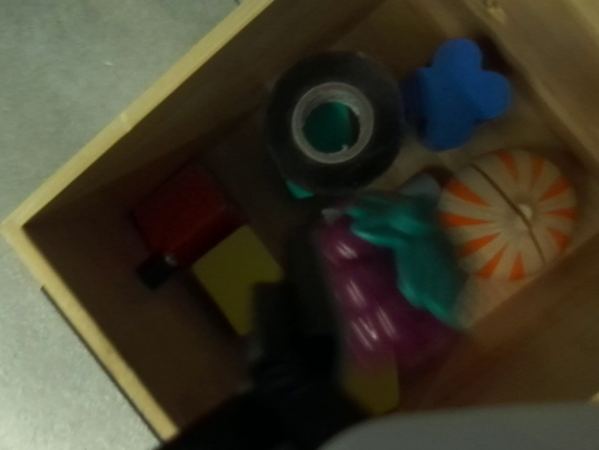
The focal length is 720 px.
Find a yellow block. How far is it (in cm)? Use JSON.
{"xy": [235, 278], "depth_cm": 33.4}
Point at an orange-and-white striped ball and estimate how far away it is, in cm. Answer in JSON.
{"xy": [511, 217], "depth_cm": 30.3}
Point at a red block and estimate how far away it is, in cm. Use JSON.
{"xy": [183, 210], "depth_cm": 31.6}
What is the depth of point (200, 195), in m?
0.315
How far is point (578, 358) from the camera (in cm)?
22.6
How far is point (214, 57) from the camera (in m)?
0.216
